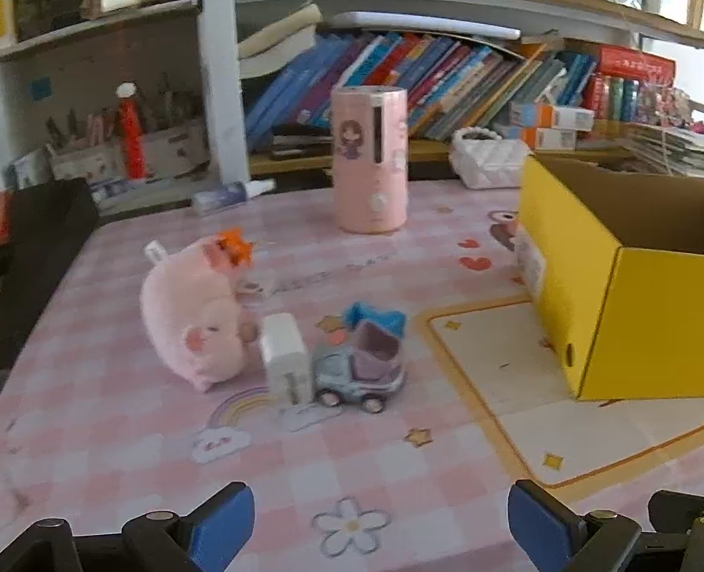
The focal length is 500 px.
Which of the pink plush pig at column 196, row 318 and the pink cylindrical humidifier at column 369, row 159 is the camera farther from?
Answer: The pink cylindrical humidifier.
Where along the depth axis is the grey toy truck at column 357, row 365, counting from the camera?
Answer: 12.1 in.
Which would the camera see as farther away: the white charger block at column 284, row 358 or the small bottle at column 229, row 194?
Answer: The small bottle.
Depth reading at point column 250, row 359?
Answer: 14.5 in.
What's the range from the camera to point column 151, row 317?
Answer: 13.2 in.
